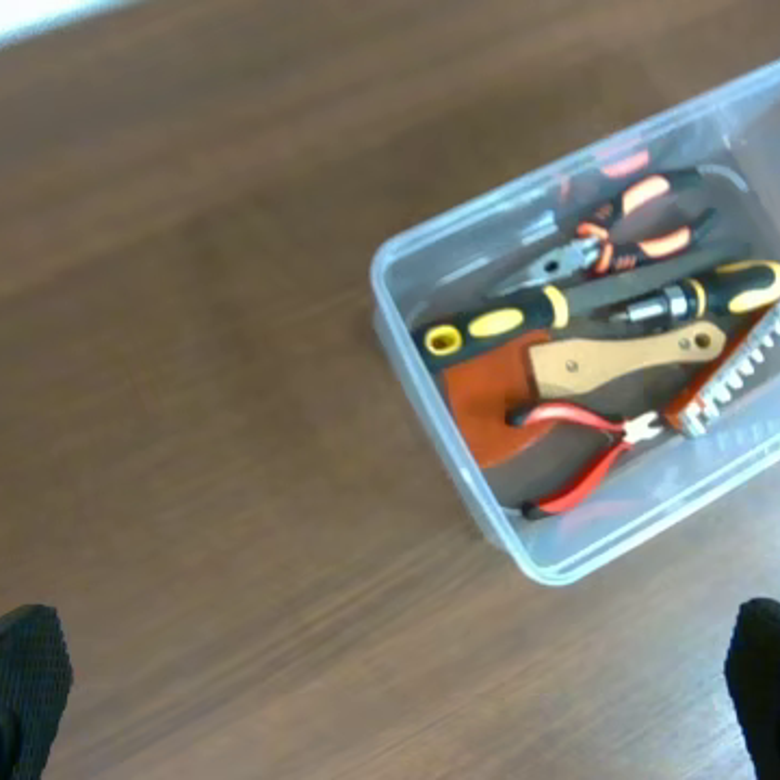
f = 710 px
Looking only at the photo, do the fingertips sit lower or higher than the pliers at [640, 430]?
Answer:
lower
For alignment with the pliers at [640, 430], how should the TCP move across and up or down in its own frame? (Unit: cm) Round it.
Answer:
15 to the right / 14 down
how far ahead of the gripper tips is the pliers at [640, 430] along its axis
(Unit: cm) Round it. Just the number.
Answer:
31
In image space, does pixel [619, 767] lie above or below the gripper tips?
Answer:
below
